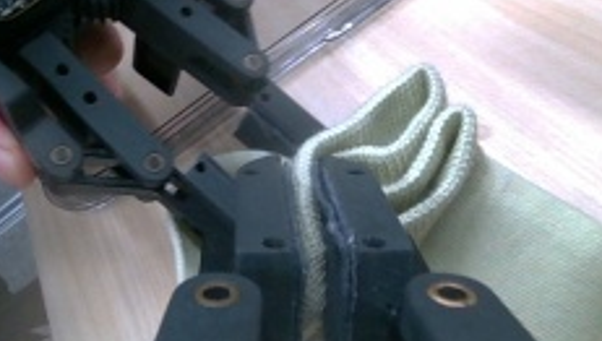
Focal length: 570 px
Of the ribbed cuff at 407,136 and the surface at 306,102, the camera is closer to the ribbed cuff at 407,136.
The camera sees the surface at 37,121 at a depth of 5.2 inches.
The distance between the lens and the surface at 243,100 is 6.4 inches.
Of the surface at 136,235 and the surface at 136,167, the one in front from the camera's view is the surface at 136,167.
